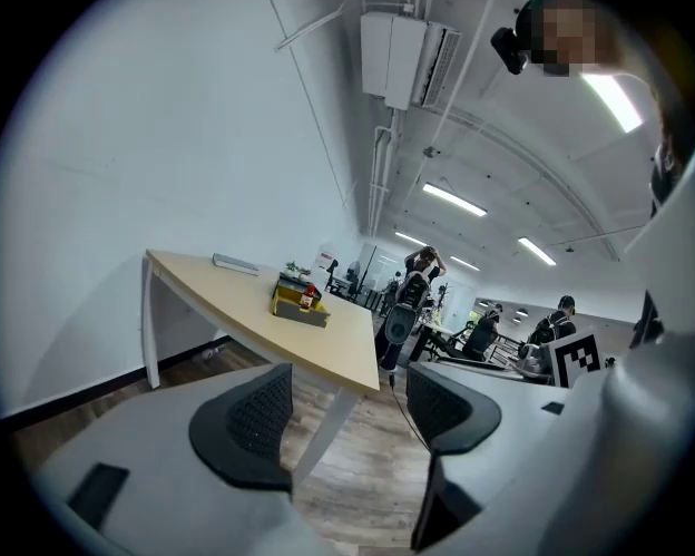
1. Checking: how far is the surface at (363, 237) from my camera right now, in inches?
about 216.4 inches
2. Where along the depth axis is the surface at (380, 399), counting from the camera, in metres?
about 1.392 metres
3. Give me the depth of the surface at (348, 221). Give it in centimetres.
about 402.2 centimetres
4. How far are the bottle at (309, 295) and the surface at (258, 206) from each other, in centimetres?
about 90.6 centimetres
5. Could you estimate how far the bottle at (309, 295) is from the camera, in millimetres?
about 696 millimetres
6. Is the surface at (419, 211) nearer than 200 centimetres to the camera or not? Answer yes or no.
no
